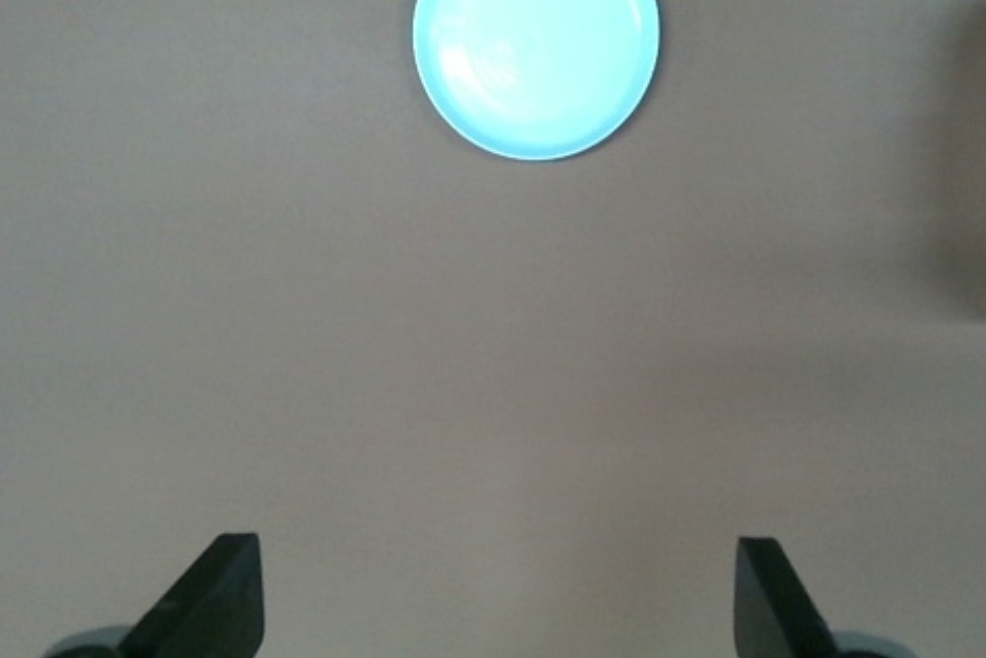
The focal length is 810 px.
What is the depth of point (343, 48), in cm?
63.1
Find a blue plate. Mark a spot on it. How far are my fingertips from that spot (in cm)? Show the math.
Where the fingertips would meet: at (497, 582), depth ≈ 16.4 cm
Blue plate: at (534, 19), depth ≈ 61.0 cm
Forward = object depth - fingertip depth = 61.0 - 16.4 = 44.6 cm
Right of the fingertips ≈ 0.0 cm
Down from the fingertips ≈ -25.9 cm
Distance = √(forward² + right² + down²) = √(44.6² + 0.0² + (-25.9)²) = 51.6 cm
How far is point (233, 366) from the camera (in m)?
0.682
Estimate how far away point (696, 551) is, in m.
0.689
